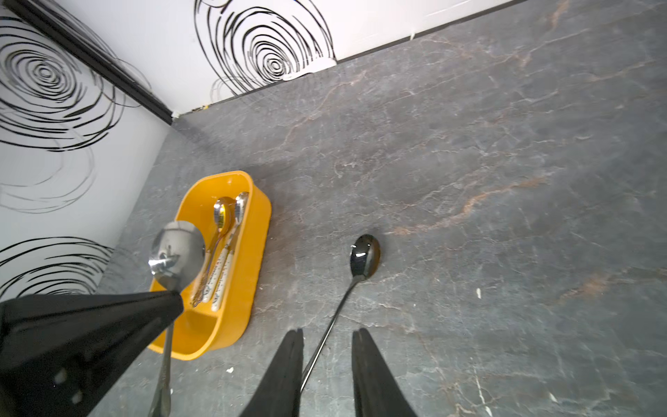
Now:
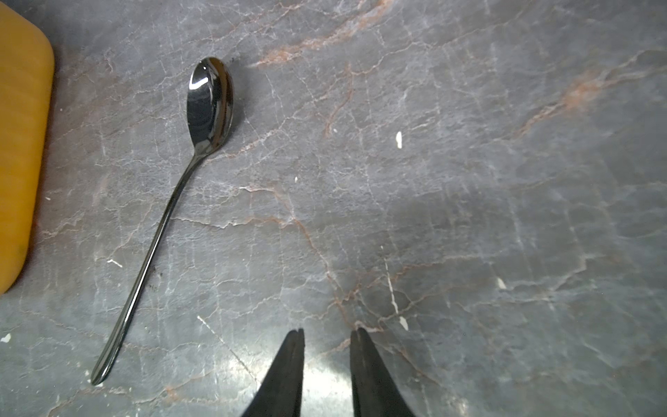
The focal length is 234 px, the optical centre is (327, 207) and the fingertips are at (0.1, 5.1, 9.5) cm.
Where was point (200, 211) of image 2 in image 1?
[354, 313]
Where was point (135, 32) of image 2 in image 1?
[316, 203]
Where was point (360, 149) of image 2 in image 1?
[454, 294]
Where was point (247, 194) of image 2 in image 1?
[384, 309]
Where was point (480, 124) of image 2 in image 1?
[529, 293]
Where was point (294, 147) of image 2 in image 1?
[412, 285]
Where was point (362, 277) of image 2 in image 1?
[459, 375]
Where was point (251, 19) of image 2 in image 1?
[385, 207]
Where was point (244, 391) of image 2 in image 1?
out of view
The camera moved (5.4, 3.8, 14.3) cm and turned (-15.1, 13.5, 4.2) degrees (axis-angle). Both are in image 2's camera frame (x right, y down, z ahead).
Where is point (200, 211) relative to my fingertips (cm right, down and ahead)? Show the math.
Match in image 1: (354, 313)
Lens distortion: small
With the camera's turn undone = (354, 313) rotated by (15.1, -13.5, -4.2) degrees = (303, 245)
Shift in x = 303 − 200 = 103 px
Pixels from centre = 303 − 327 = -24 px
Depth = (focal length × move right − pixels from centre × move ahead) / shift = (234 × 5.4 − (-24) × 14.3) / 103 = (1263.6 − (-343.2)) / 103 = 1606.8 / 103 = 15.6 cm
Right of the camera = (x − centre x) × depth / focal length = (200 − 327) × 15.6 / 234 = -8.5 cm
Down from the camera = (y − centre y) × depth / focal length = (211 − 207) × 15.6 / 234 = 0.3 cm
From the fingertips = (right, down, depth) − fingertips = (-8.5, 0.3, 15.6) − (0.1, 5.1, 9.5) = (-8.6, -4.8, 6.1) cm
Is that point where the fingertips would close? no
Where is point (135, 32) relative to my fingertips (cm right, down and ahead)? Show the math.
Match in image 1: (316, 203)
Lens distortion: small
With the camera's turn undone = (316, 203) rotated by (15.1, -13.5, -4.2) degrees = (254, 141)
Shift in x = 254 − 135 = 119 px
Pixels from centre = 254 − 327 = -73 px
Depth = (focal length × move right − pixels from centre × move ahead) / shift = (234 × 5.4 − (-73) × 14.3) / 119 = (1263.6 − (-1043.9)) / 119 = 2307.5 / 119 = 19.4 cm
Right of the camera ≈ -16.0 cm
Down from the camera ≈ -13.6 cm
From the fingertips = (right, down, depth) − fingertips = (-16.0, -13.6, 19.4) − (0.1, 5.1, 9.5) = (-16.1, -18.7, 9.9) cm
Is that point where the fingertips would close? no
